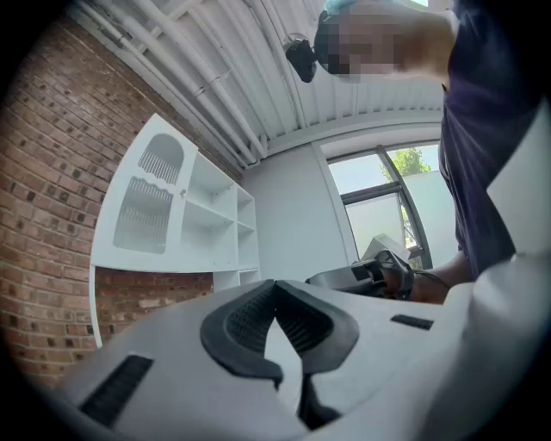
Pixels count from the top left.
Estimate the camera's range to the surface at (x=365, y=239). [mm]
1323 millimeters.

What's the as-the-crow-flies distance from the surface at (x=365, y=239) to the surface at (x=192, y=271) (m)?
1.632 meters.

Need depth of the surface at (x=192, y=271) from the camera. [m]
0.479 meters.

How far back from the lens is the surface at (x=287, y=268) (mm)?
1232 millimeters.

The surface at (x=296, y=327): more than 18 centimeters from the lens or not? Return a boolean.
False

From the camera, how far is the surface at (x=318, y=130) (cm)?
147.1 centimeters.

